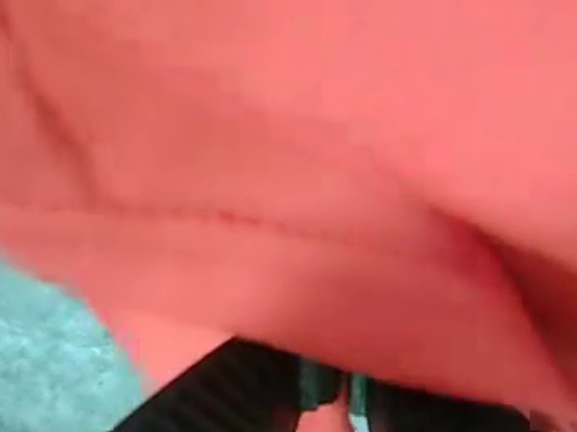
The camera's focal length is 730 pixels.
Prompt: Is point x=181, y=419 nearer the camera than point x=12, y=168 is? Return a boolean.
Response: true

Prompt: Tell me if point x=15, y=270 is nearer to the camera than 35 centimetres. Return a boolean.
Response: true

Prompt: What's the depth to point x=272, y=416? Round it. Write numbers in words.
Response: ten centimetres

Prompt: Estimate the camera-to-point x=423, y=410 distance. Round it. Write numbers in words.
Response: eleven centimetres

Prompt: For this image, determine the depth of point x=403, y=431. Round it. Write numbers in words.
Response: ten centimetres

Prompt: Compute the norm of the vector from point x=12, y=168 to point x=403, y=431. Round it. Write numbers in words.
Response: eight centimetres

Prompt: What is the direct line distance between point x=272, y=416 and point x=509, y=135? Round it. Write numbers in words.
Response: five centimetres

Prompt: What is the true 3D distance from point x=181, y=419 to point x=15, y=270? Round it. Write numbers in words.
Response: seven centimetres

